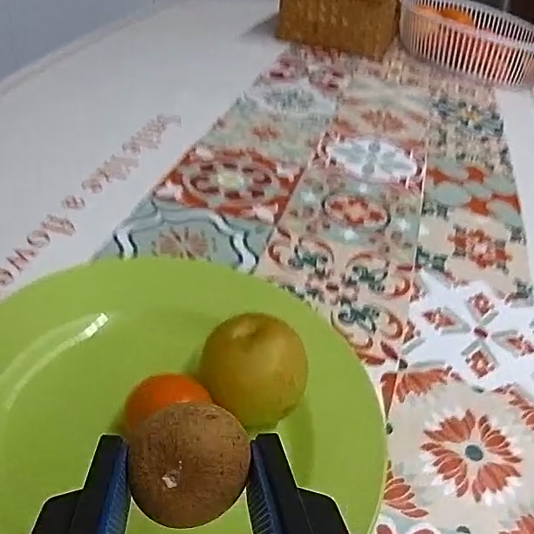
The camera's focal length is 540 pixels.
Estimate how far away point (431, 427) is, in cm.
25.1
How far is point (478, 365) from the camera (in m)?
0.28
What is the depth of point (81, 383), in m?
0.27
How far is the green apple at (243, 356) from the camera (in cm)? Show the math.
Physical span ~ 4.8 cm
Edges: (213, 332), (298, 402)
Span in pixels = sqrt((298 - 213)**2 + (402 - 332)**2) = 110 px
Distance from the camera = focal length * physical span / span in pixels = 540 * 4.8 / 110 = 23.6 cm
